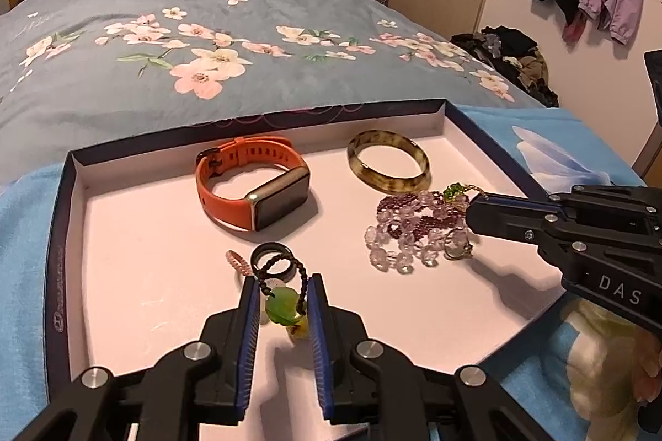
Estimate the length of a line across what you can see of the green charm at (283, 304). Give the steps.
Physical size ≈ 1.5 cm
Opposite edges: (283, 286), (283, 325)
Apparent size = 325 − 286 = 39 px
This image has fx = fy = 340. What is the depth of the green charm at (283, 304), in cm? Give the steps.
Depth = focal length × physical size ÷ apparent size = 340 × 1.5 ÷ 39 = 13.1 cm
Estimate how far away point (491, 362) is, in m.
0.135
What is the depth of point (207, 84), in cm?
41.7
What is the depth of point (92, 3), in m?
0.728
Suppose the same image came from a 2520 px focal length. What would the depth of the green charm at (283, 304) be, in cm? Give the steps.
Depth = focal length × physical size ÷ apparent size = 2520 × 1.5 ÷ 39 = 96.9 cm
